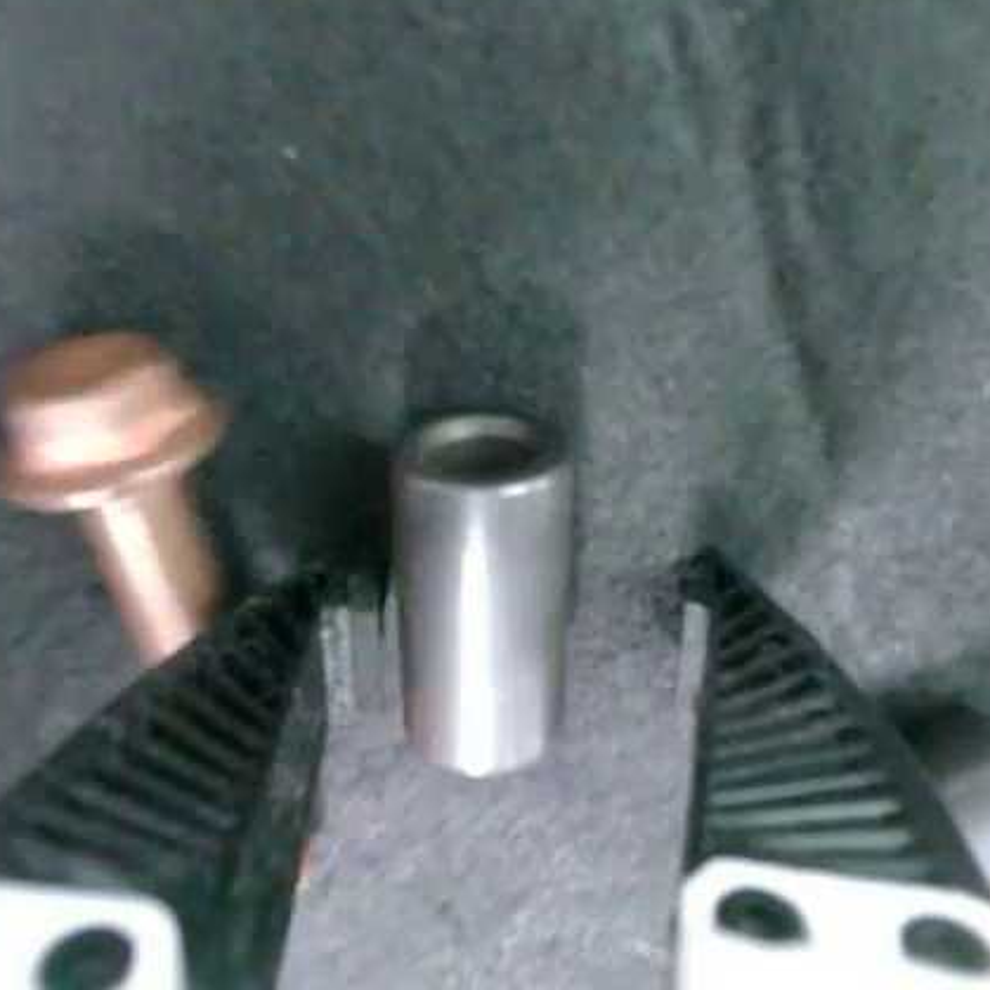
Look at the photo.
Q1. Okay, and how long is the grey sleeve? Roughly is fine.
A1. around 0.04m

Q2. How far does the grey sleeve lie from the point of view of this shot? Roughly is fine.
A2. around 0.11m

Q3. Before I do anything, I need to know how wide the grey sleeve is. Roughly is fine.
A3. around 0.02m

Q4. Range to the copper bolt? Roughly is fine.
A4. around 0.10m

